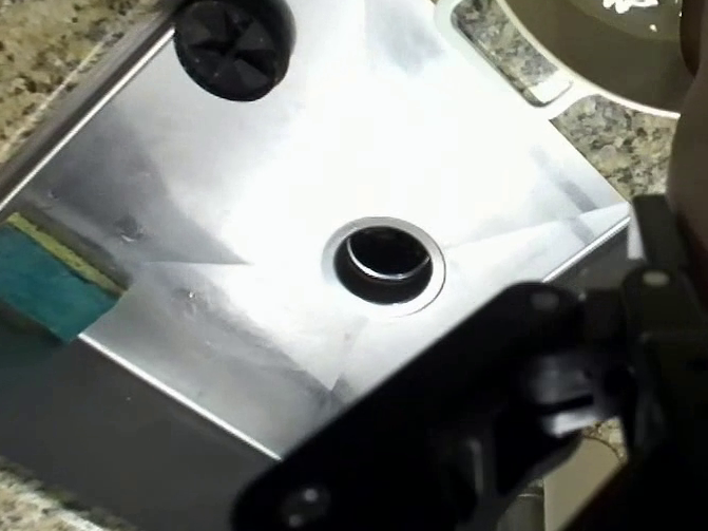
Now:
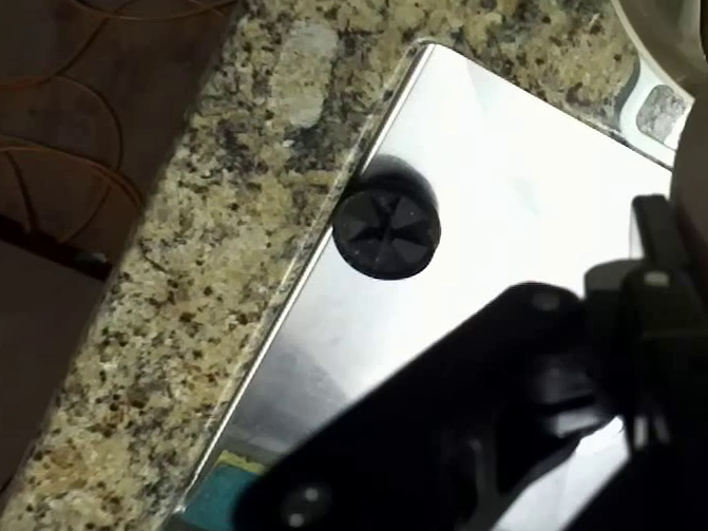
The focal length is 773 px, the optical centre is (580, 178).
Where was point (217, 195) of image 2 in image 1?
out of view
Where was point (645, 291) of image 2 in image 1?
on the gripper
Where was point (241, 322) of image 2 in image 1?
[28, 89]
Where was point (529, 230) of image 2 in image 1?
[381, 94]
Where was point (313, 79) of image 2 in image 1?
out of view
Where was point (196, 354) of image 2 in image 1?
out of view
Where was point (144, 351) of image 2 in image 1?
out of view
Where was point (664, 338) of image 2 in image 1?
on the gripper
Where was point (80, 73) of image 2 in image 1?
out of view
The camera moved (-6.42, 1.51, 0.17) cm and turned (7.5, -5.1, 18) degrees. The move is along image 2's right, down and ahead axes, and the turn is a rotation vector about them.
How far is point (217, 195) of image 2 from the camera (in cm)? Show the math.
In image 1: out of view, so can't triangulate
Depth ≈ 45.1 cm
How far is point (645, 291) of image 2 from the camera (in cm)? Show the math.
In image 1: it moves with the camera, so can't triangulate
Depth ≈ 12.5 cm
